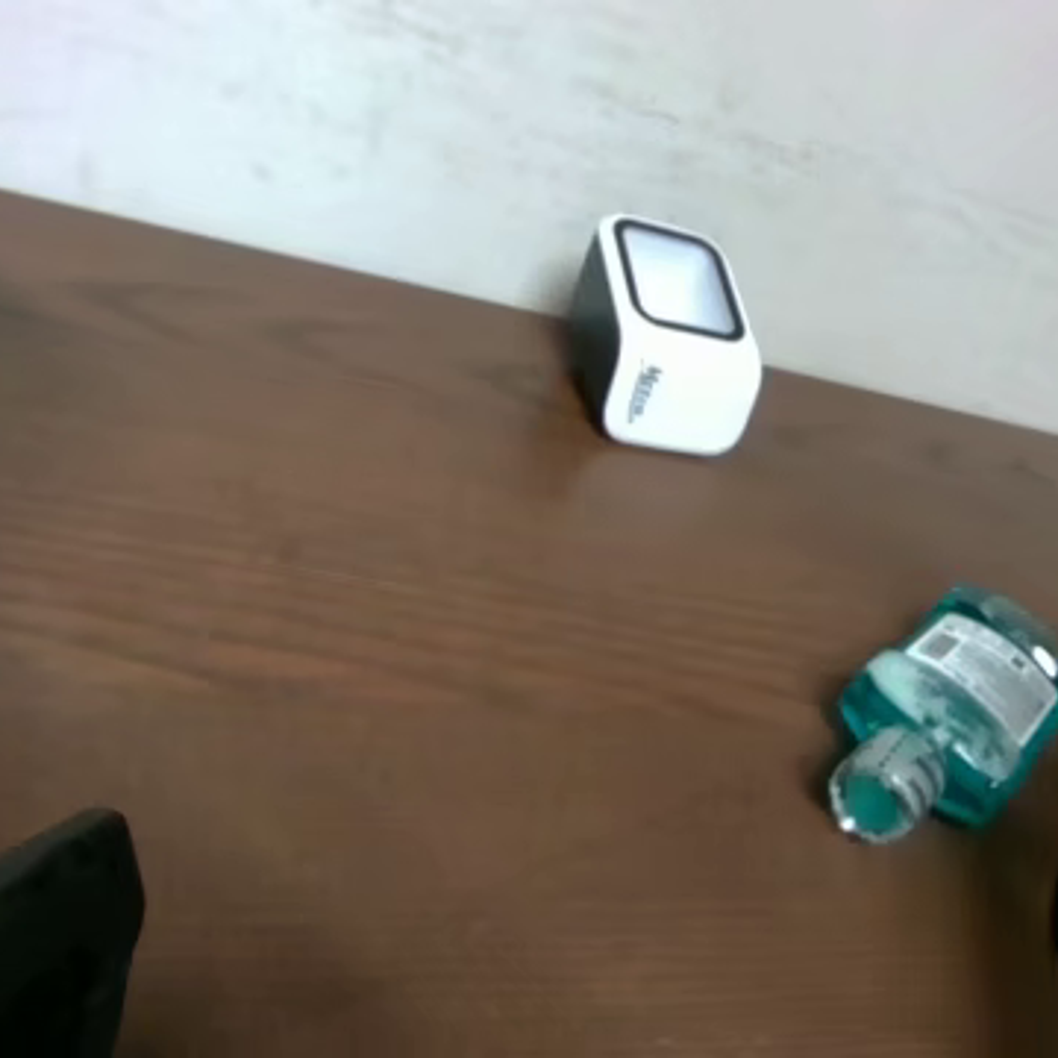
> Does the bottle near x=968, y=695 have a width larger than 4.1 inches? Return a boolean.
False
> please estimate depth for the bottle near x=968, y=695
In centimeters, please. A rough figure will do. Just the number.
37
